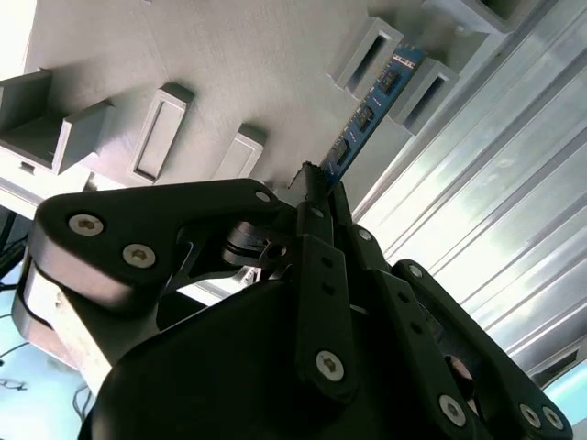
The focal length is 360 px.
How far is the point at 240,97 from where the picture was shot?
0.203 meters

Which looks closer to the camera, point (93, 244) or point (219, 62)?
point (93, 244)

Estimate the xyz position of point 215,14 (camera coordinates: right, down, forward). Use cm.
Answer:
(-3.9, -10.3, 18.2)

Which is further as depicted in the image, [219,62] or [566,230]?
[566,230]

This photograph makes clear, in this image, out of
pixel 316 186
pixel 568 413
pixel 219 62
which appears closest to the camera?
pixel 316 186

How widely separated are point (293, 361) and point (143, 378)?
0.083 ft

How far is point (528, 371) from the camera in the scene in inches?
12.69

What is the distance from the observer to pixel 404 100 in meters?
0.184

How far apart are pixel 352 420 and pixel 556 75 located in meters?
0.224

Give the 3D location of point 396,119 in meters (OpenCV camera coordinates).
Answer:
(0.053, -0.050, 0.185)

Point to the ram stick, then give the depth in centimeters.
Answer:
(368, 115), 14.8 centimeters

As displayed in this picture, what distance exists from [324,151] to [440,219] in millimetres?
97

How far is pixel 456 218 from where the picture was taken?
248 millimetres

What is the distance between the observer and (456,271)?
0.271m

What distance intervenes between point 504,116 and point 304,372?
212 mm

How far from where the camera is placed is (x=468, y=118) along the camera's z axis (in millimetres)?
214

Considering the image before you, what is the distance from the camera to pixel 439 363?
0.080 m

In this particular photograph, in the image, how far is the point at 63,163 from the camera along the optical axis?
7.41 inches
